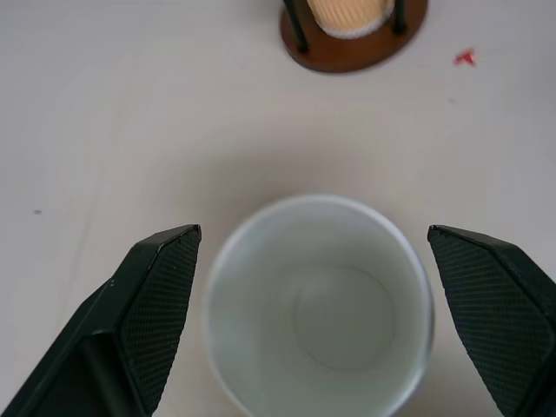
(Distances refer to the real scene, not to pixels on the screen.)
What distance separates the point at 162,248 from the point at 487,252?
72mm

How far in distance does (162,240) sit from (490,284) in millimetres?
74

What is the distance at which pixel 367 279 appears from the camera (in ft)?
0.568

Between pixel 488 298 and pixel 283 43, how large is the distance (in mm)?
237

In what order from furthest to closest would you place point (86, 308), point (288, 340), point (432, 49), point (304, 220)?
point (432, 49)
point (288, 340)
point (304, 220)
point (86, 308)

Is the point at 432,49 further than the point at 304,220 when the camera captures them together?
Yes

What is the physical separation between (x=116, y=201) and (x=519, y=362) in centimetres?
25.4

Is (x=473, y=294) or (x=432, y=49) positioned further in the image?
(x=432, y=49)

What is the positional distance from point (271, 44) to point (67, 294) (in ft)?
0.775

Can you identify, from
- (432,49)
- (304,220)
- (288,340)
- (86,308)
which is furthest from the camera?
(432,49)

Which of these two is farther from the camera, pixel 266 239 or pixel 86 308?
pixel 266 239

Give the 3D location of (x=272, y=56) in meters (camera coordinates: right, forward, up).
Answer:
(-0.004, 0.255, 0.115)

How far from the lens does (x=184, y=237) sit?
89 mm

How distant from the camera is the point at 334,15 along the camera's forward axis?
0.213 meters

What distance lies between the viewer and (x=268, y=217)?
11.7 cm

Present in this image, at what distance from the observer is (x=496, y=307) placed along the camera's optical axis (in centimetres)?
7.2

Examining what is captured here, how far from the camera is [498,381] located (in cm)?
7.1

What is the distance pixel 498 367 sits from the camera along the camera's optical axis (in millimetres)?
71

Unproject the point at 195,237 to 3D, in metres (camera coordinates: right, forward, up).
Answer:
(-0.024, 0.100, -0.008)

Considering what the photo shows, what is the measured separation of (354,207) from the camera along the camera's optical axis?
0.382 ft

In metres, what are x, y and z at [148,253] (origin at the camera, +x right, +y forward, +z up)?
(-0.027, 0.073, -0.009)

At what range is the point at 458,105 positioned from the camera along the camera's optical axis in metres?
0.199

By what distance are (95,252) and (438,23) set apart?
0.283 meters
